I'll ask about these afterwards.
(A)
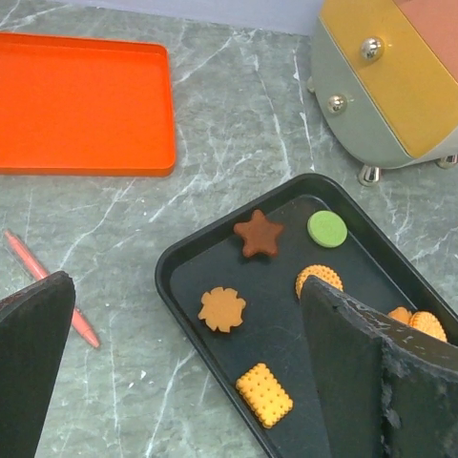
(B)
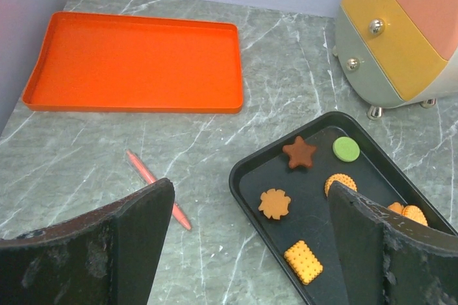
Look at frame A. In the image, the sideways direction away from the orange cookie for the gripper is left.
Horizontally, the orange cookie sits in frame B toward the right.
